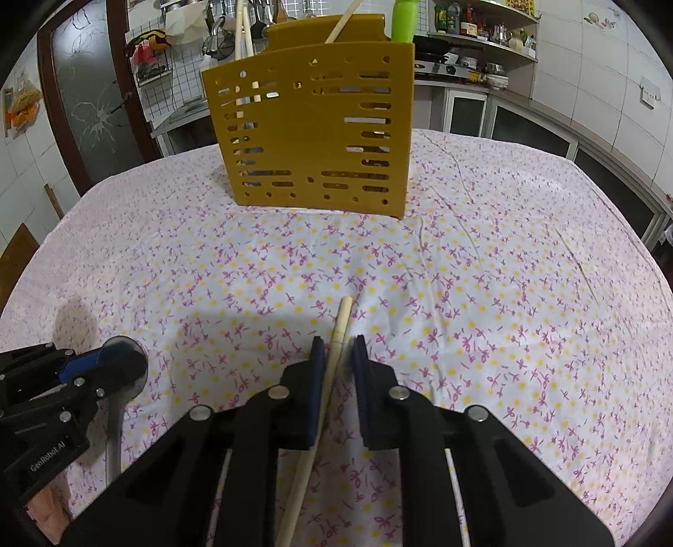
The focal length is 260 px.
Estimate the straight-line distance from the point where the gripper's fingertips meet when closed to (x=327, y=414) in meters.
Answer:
0.035

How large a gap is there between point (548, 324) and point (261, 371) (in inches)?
6.71

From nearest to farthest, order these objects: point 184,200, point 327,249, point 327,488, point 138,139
point 327,488 → point 327,249 → point 184,200 → point 138,139

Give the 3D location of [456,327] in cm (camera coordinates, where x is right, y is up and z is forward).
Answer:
(6.4, -2.8, 12.8)

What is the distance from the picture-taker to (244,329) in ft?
0.448

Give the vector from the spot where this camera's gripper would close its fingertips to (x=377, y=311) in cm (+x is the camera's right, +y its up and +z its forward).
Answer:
(2.1, 1.7, 1.0)

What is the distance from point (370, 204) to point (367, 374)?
0.454 feet

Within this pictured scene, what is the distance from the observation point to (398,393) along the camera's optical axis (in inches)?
3.01

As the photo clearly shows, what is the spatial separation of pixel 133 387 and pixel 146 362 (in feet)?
0.064

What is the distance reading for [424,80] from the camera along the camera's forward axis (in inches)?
32.23

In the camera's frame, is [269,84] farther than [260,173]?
No

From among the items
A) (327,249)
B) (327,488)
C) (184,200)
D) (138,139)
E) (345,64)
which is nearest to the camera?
(327,488)

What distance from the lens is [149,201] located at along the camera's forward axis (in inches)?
9.93

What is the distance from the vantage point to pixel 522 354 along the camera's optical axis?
0.111 m

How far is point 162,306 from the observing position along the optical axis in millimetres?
149

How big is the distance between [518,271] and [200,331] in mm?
211

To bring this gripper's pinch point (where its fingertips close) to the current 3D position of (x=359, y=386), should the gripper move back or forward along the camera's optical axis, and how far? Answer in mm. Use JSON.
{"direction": "back", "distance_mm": 43}

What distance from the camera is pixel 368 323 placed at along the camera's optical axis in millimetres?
135

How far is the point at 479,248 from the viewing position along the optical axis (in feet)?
0.538

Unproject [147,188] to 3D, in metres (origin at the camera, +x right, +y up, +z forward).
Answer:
(-0.272, 0.126, 0.283)

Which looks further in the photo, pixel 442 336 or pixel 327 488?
pixel 442 336

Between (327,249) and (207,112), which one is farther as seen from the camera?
(207,112)

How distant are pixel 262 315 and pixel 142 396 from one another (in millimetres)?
93

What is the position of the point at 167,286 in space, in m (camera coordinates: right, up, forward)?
(-0.124, -0.007, 0.161)

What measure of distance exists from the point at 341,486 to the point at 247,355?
0.265 feet

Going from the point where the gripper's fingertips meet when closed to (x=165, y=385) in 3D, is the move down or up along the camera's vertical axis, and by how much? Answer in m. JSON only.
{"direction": "down", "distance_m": 0.025}

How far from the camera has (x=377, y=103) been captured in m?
0.134
